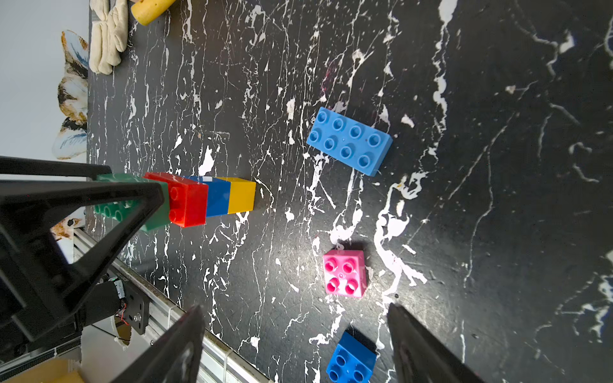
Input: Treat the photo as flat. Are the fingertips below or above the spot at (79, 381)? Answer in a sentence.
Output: The fingertips appear above the spot at (79, 381) in the photo.
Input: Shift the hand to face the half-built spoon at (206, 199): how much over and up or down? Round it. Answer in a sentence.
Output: It needs 3 in to the left and 0 in up.
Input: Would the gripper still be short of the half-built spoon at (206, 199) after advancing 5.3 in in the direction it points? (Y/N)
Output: N.
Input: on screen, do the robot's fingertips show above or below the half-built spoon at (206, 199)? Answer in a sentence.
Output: In the image, the robot's fingertips are below the half-built spoon at (206, 199).
